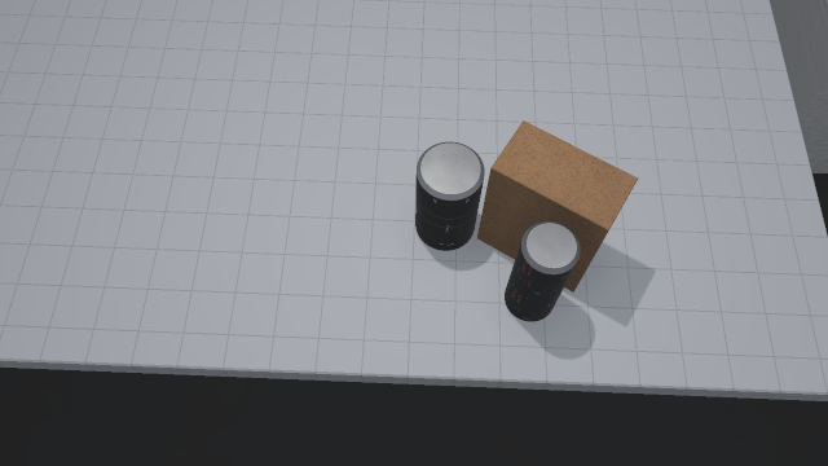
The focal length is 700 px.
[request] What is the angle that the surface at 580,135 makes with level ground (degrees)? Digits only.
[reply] 0
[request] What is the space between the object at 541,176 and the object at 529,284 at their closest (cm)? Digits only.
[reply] 0.6
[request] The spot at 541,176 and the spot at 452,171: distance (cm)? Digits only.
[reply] 8.7
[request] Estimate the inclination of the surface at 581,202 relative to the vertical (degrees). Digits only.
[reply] 90
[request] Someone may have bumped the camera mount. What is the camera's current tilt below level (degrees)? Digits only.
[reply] 64
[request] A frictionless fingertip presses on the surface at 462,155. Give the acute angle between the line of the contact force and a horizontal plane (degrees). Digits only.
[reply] 89
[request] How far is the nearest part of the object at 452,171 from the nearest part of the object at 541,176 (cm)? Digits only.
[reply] 0.5
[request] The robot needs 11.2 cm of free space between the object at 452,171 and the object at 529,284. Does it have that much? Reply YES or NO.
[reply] NO
